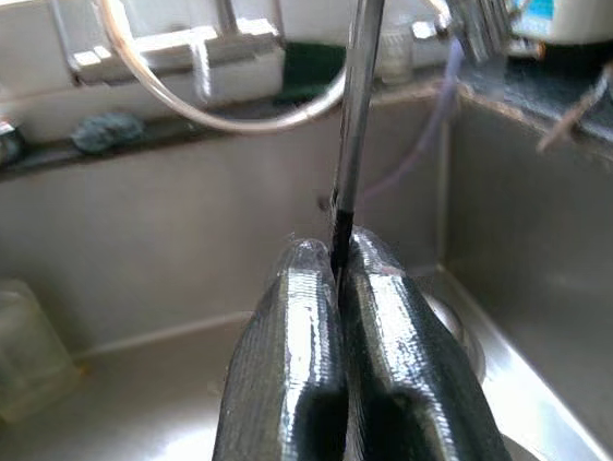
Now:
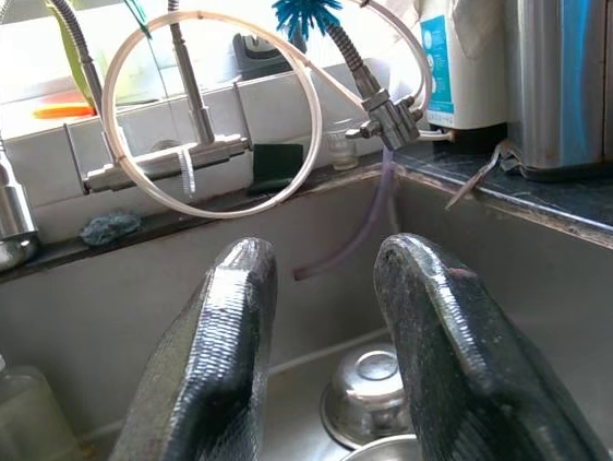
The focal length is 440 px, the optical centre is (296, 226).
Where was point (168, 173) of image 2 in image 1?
[178, 68]
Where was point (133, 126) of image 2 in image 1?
[137, 1]
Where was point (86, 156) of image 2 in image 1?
[76, 37]
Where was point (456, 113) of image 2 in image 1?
[556, 19]
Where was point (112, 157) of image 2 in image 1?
[109, 42]
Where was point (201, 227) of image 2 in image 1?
[215, 141]
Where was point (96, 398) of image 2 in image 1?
[93, 317]
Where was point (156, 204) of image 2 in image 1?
[162, 107]
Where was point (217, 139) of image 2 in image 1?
[242, 29]
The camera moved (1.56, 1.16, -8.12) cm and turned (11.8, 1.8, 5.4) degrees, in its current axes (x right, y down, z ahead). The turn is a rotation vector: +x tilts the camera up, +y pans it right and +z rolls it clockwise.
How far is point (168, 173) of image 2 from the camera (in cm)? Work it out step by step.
Same point in image 1: (178, 68)
Lens distortion: small
Without the rotation = (178, 68) rotated by (-11.8, -1.8, -5.4) degrees = (159, 175)
Disparity in x = 159 - 168 = -9 px, too small to triangulate
Depth: about 48.5 cm
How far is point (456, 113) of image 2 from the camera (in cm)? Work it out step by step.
Same point in image 1: (556, 19)
Lens distortion: small
Without the rotation = (556, 19) rotated by (-11.8, -1.8, -5.4) degrees = (505, 103)
Disparity in x = 505 - 456 = 49 px
Pixels from centre = 505 - 296 = 209 px
Depth = (focal length * move right - pixels from centre * move ahead) / disparity = (440 * 1.56 - 209 * (-8.12)) / 49 = (686.4 - (-1697.08)) / 49 = 2383.48 / 49 = 48.6 cm
